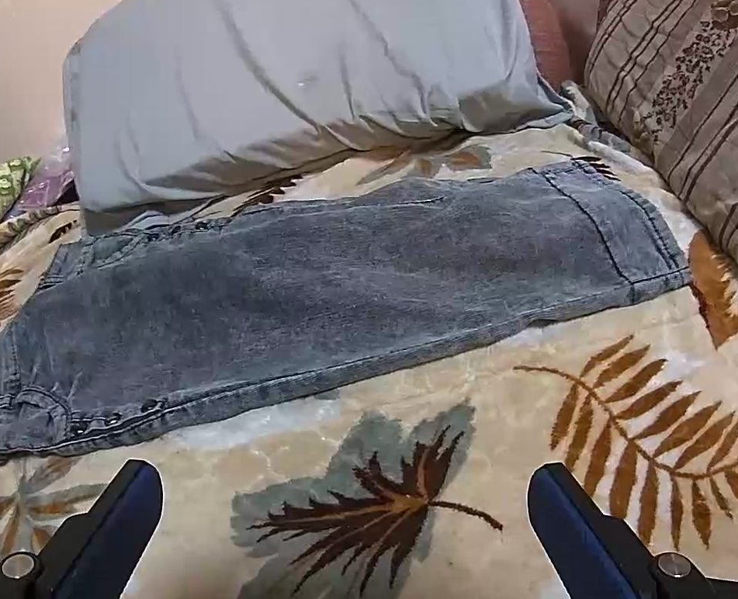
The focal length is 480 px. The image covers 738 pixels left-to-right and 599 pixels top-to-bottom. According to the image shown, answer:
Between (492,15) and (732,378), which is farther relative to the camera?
(492,15)

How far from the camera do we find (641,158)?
0.450m

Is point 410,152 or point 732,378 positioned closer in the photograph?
point 732,378

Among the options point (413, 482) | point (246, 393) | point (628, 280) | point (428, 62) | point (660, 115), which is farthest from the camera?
point (428, 62)

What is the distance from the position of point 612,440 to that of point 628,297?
4.31 inches

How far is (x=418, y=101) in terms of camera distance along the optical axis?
0.506m

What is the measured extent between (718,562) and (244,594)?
0.210m

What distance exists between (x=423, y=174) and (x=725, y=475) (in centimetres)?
42.5

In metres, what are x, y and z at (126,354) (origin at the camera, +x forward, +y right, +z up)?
(0.260, -0.145, -0.032)

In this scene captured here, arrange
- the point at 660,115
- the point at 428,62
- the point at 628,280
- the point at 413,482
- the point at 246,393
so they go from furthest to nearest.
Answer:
the point at 428,62
the point at 660,115
the point at 628,280
the point at 246,393
the point at 413,482

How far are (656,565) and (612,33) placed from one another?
2.132 feet

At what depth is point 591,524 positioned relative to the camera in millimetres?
86

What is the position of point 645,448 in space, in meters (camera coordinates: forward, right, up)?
(0.198, 0.137, -0.070)

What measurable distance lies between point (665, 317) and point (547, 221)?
0.103 meters

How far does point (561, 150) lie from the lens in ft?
1.640

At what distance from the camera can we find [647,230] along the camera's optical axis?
0.982ft

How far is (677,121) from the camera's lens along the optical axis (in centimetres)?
38.6

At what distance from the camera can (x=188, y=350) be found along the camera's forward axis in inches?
10.32

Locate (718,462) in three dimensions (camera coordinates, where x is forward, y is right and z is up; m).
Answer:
(0.183, 0.178, -0.078)

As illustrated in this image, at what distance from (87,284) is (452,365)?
236 millimetres

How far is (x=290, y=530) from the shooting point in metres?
0.185

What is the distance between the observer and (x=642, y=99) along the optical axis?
1.457ft
